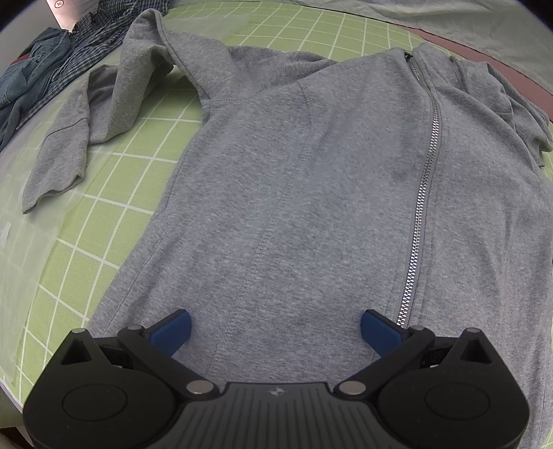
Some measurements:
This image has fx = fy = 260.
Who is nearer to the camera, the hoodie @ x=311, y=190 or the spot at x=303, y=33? The hoodie @ x=311, y=190
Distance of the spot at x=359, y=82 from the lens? 19.2 centimeters
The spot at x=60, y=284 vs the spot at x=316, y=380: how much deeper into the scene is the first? 2.7 centimeters
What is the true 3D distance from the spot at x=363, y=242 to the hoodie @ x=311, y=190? 4.8 centimeters
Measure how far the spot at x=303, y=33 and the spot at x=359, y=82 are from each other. 16.7 centimeters
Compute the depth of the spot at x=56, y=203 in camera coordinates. 18.3 centimeters
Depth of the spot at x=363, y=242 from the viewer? 15.7 centimeters
